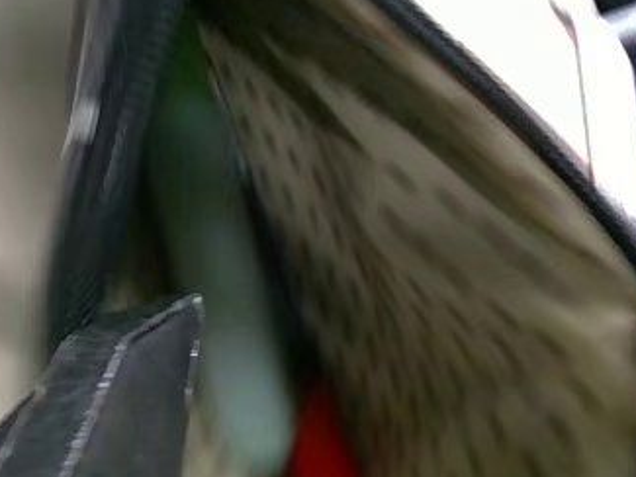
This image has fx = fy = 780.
Is the spot at pixel <267, 126> or is the spot at pixel <159, 345> the farther one from the camera?
The spot at pixel <267, 126>, it's more distant.

Please identify which of the spot at pixel <45, 407> and the spot at pixel <304, 161> is nearest the camera.
The spot at pixel <45, 407>, it seems.

The spot at pixel <161, 317> is how far from the spot at pixel <359, 333>? A rough figure will do.
Approximately 13 cm.

Report the depth value at the spot at pixel <55, 382>. A rough figure will do.
I'd estimate 7 cm.

Estimate the distance between the camera and the spot at pixel <359, 333>. A rough figure will do.
Estimated at 22 cm.

Depth of the spot at pixel <161, 317> from the viewer? A rough figure will do.
9 cm from the camera.

Judging from the image, how far is the spot at pixel <304, 161> from the spot at pixel <55, 382>? A rough figure will do.
I get 13 cm.

Any idea how far the spot at pixel <159, 345> is from the spot at pixel <267, 126>? A rough figure will do.
Around 12 cm, point to point.

